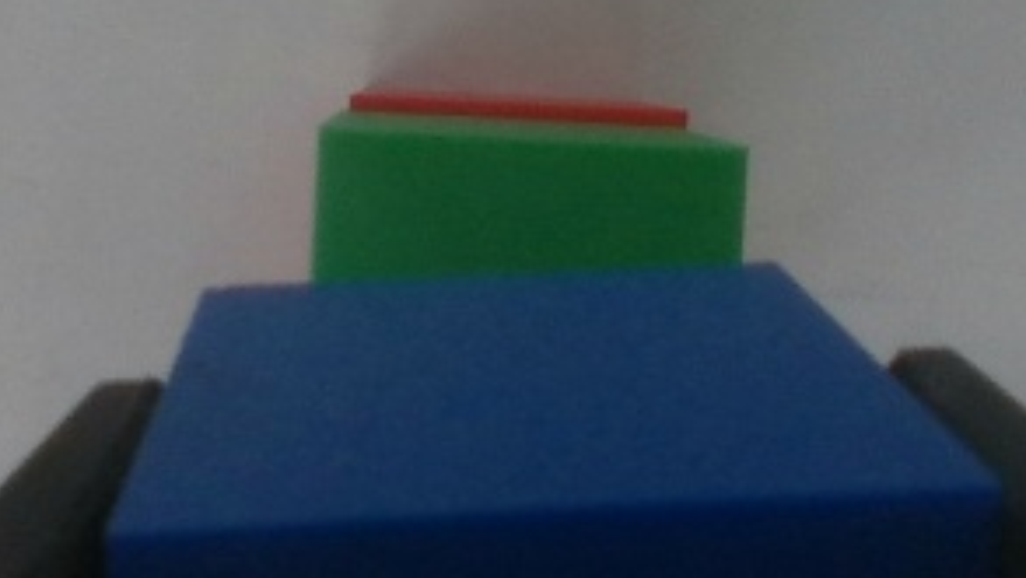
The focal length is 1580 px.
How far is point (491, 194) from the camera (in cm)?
21.5
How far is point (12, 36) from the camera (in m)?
0.283
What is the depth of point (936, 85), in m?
0.295
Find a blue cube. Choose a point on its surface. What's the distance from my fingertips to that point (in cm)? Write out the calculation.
Where the fingertips would meet: pixel (549, 501), depth ~ 11.9 cm
Blue cube: pixel (516, 495), depth ~ 10.8 cm
Ahead = object depth - fingertip depth = 10.8 - 11.9 = -1.1 cm
Right of the fingertips ~ -0.3 cm
Down from the fingertips ~ -0.3 cm
Straight-line distance = sqrt(ahead**2 + right**2 + down**2) = sqrt((-1.1)**2 + (-0.3)**2 + (-0.3)**2) = 1.2 cm
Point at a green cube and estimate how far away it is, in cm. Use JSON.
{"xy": [453, 194], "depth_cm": 21.4}
